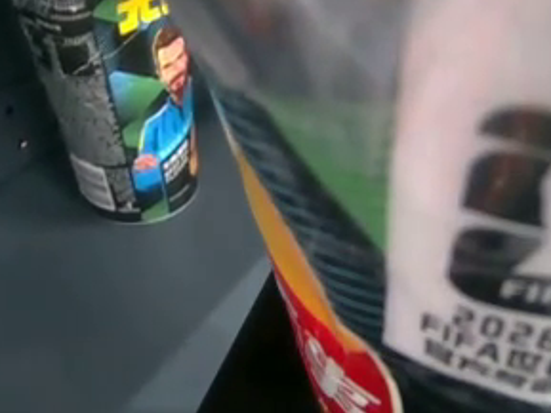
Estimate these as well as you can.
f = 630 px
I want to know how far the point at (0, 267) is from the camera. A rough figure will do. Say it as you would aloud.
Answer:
Thirty-six centimetres
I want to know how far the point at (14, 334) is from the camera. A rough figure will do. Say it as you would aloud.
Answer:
Thirty-three centimetres
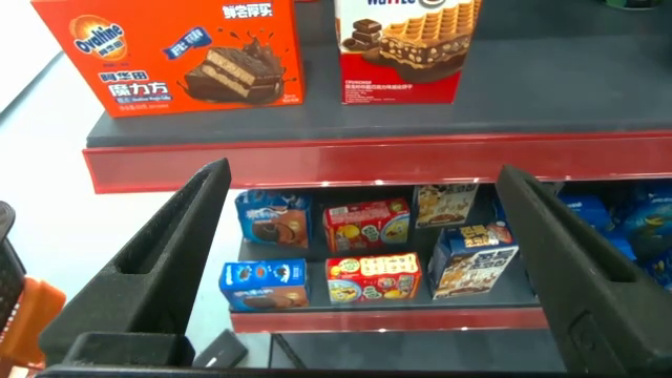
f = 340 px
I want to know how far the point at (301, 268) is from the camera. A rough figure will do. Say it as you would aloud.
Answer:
Fifty-four centimetres
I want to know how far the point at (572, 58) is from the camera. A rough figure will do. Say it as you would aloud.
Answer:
Thirty-four centimetres
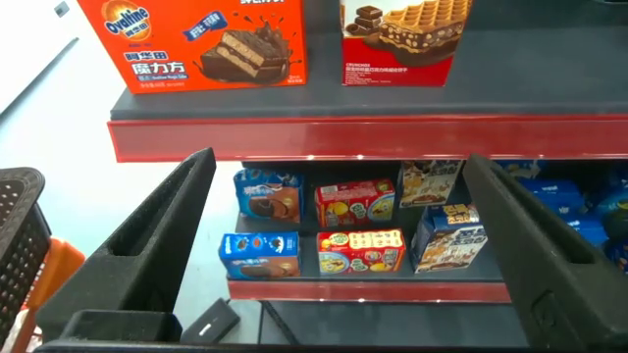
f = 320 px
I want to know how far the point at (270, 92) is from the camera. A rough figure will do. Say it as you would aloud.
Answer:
Thirty centimetres
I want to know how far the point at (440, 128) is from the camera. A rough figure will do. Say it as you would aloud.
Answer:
Twenty-eight centimetres
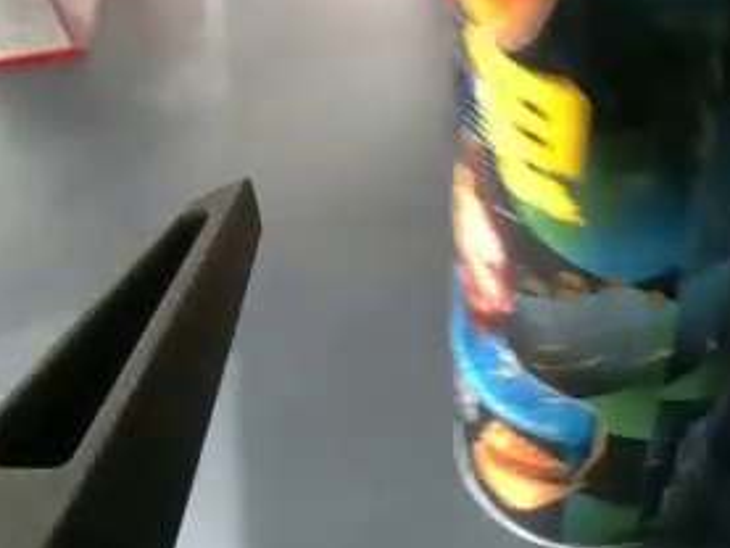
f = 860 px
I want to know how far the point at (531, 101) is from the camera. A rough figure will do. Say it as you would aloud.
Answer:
Twelve centimetres
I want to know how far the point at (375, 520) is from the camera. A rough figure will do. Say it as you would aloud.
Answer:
Twenty-four centimetres
